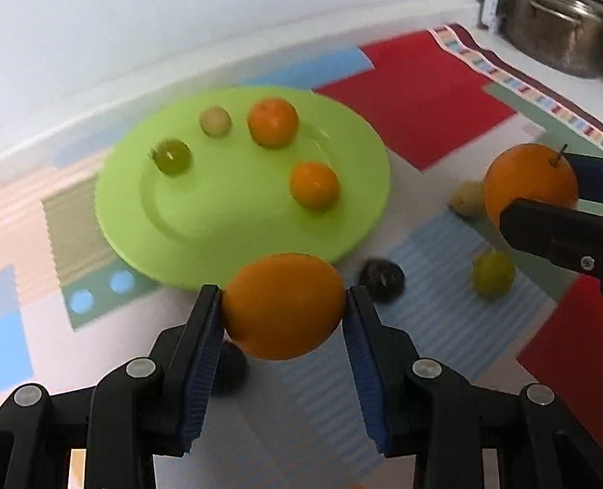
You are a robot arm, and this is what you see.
I'm wondering how far the surface at (382, 92) is from the surface at (136, 326). Report lengths in m.

0.313 metres

how far the surface at (190, 469) from the surface at (369, 81)
Report lengths in m.

0.377 metres

Guess how far the surface at (95, 334) is from the lens. Report lengths in m.

0.208 metres

